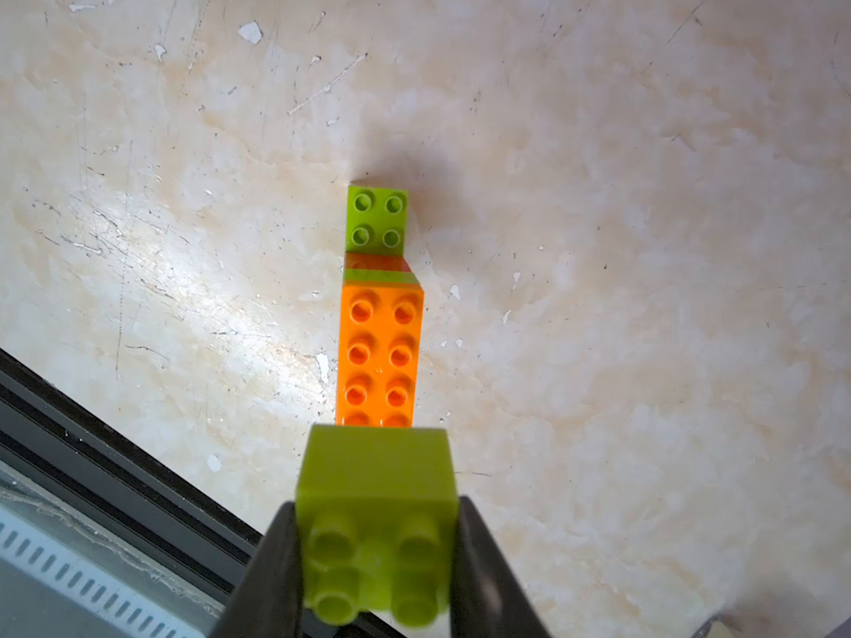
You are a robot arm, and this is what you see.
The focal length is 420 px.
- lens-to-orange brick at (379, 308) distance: 0.163 meters
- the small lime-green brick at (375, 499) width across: 0.032 meters
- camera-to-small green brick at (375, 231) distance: 0.221 meters
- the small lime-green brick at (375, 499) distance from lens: 0.083 meters
